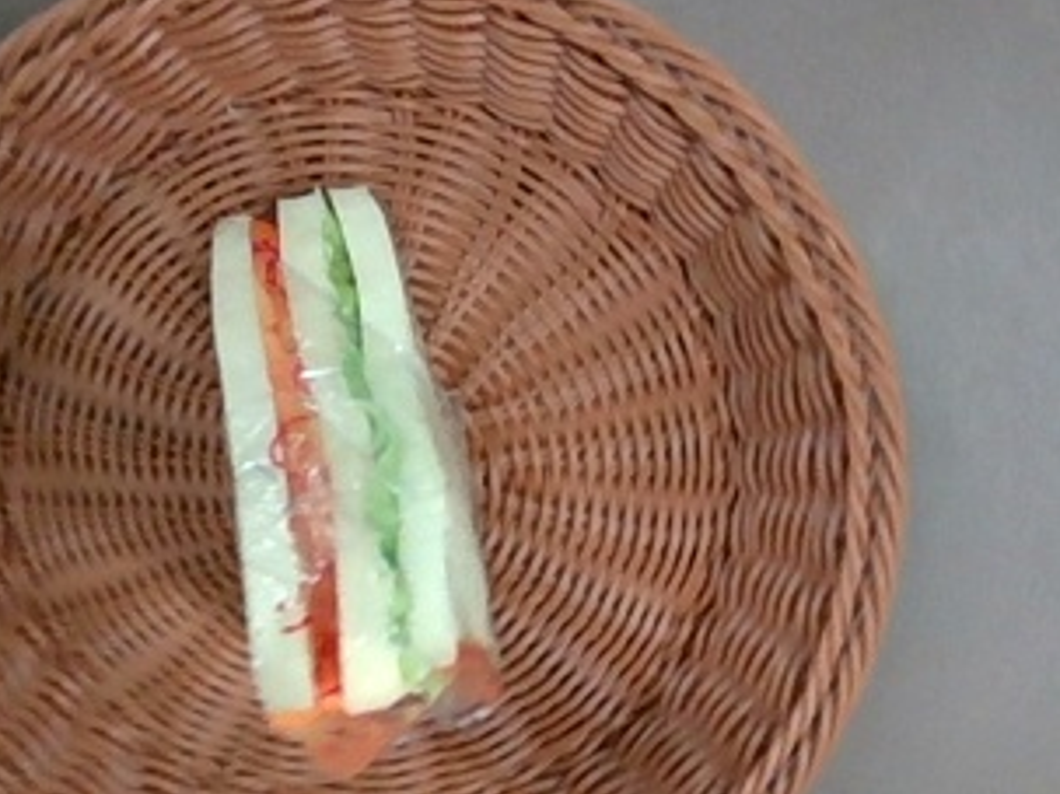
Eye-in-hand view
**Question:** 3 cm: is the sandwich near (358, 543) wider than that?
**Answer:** yes

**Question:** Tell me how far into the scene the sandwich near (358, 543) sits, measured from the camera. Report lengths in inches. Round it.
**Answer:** It's roughly 12 in from the lens.

